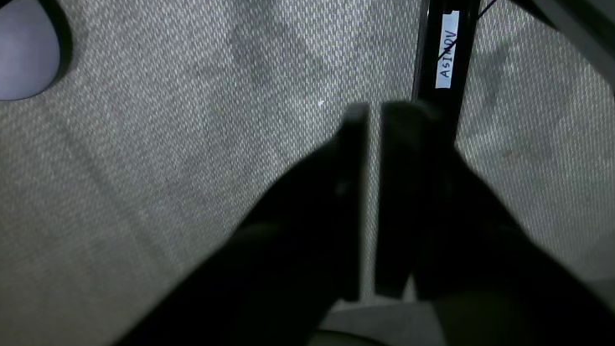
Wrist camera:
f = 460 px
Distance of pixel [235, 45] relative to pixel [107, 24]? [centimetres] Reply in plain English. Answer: It's about 15.0cm.
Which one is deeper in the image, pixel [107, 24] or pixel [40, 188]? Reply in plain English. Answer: Pixel [40, 188].
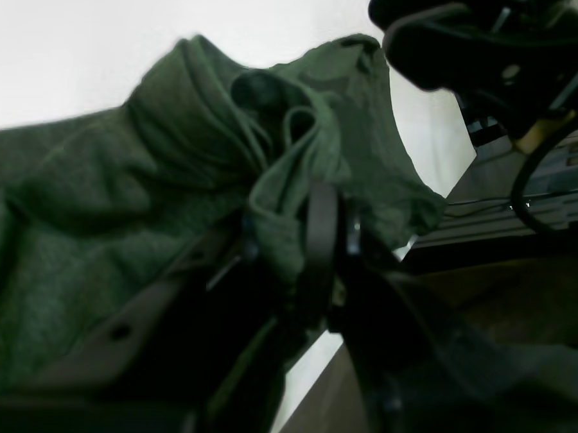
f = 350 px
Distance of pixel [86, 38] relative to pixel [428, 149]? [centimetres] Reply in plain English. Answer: It's about 33.9cm.
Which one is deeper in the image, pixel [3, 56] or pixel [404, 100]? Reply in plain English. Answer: Pixel [404, 100].
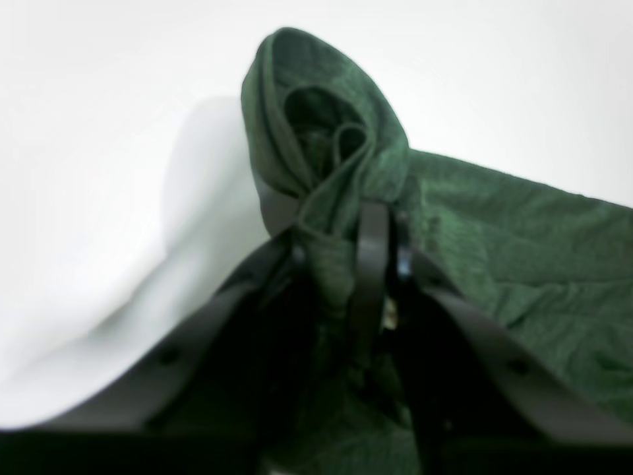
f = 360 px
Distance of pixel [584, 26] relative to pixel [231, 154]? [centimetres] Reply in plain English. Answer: It's about 28.1cm.
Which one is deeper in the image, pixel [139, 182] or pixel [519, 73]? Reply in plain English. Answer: Pixel [519, 73].
